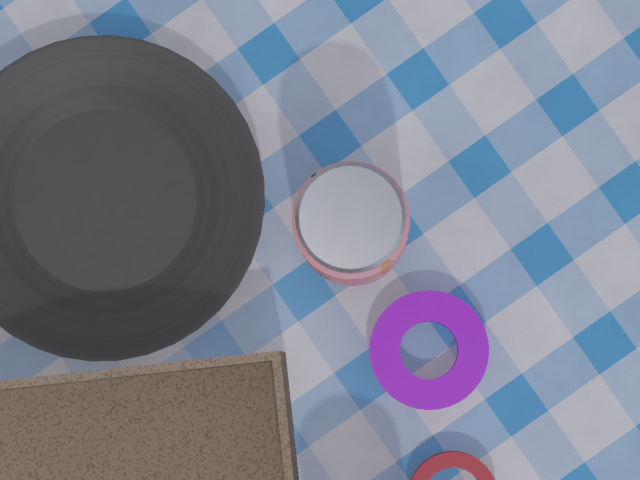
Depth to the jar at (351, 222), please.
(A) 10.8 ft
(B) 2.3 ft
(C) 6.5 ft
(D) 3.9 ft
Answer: (D) 3.9 ft
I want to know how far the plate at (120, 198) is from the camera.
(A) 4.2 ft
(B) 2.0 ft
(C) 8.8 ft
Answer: (A) 4.2 ft
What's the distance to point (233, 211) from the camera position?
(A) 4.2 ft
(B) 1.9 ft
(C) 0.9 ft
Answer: (A) 4.2 ft
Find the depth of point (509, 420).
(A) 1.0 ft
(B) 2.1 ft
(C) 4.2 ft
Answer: (C) 4.2 ft
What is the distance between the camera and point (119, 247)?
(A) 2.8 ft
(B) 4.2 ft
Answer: (B) 4.2 ft
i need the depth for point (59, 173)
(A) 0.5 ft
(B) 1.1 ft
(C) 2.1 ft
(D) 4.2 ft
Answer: (D) 4.2 ft
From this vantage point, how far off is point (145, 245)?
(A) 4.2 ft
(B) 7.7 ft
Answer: (A) 4.2 ft
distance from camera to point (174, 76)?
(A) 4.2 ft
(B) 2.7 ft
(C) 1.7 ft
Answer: (A) 4.2 ft
